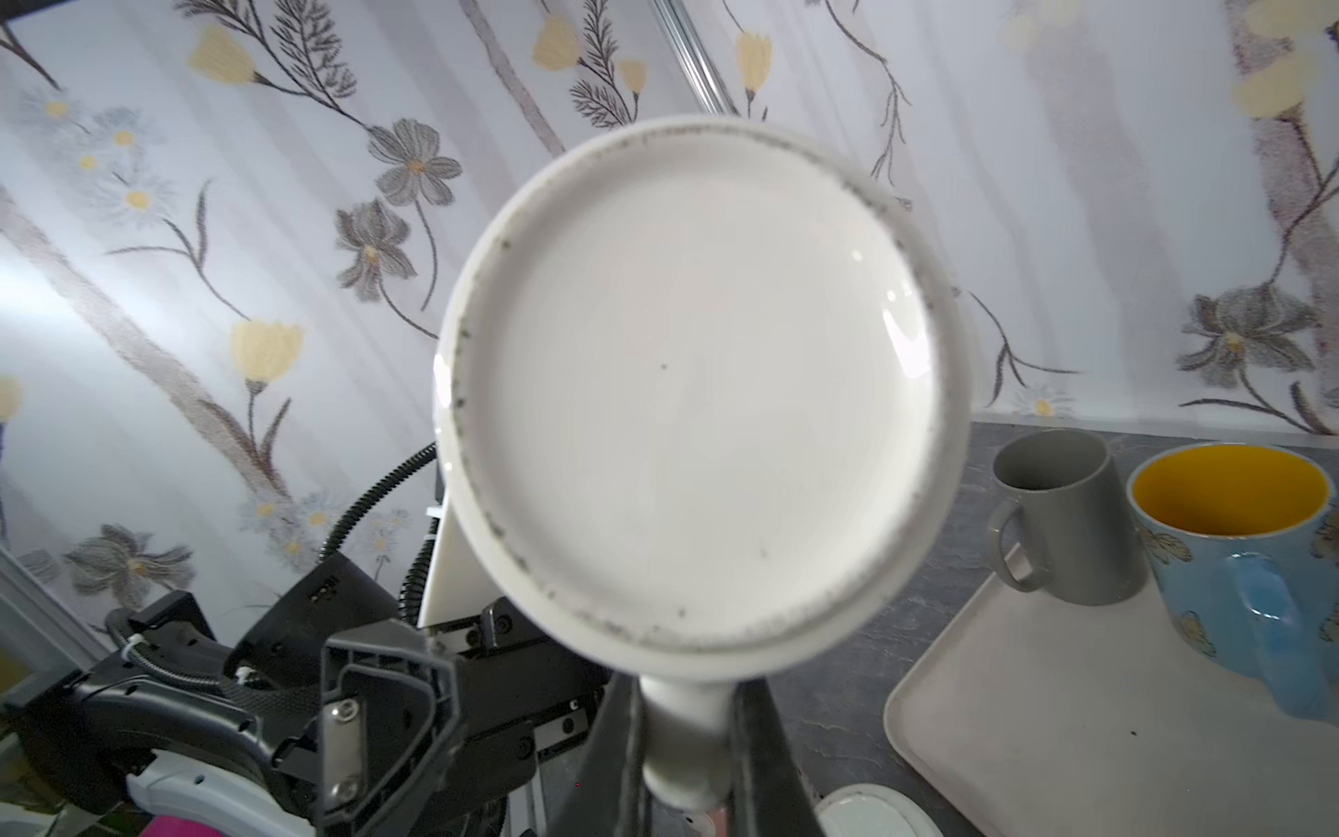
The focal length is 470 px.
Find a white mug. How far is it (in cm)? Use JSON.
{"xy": [699, 370], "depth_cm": 6.3}
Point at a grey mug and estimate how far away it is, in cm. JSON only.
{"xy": [1099, 568], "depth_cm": 36.6}
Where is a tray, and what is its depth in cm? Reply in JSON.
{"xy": [1067, 722], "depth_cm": 32.9}
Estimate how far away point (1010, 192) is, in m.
0.53
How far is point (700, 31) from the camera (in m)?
0.73
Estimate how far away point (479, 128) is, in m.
0.65
